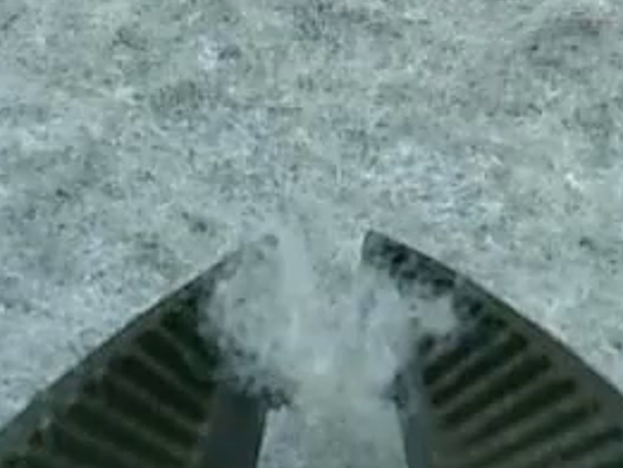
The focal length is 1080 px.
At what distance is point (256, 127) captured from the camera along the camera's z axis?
0.138 metres

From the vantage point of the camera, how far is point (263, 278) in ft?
0.400

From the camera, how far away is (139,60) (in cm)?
13.9

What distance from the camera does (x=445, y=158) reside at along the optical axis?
0.445ft

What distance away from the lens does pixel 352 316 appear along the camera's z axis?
12.4cm

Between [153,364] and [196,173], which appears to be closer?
[153,364]

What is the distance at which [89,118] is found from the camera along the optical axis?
0.459 ft

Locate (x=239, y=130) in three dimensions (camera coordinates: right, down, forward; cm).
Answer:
(-0.9, -1.3, 13.8)

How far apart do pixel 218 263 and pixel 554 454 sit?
5.1 cm

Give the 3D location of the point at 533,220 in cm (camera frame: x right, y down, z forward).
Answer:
(2.8, -0.2, 13.5)

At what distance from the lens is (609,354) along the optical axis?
13.4 centimetres

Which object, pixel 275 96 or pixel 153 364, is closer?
pixel 153 364

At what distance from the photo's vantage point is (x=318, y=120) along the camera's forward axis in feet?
0.450

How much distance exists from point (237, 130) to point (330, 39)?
1.7 cm

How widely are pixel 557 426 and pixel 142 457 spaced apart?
3.8cm

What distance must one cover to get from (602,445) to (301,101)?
60 millimetres

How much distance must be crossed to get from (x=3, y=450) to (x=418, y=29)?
0.072m

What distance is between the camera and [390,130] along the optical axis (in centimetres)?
13.6

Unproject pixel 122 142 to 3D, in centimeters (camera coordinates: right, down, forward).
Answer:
(-2.4, -1.2, 14.0)

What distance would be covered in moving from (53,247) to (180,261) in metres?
0.016
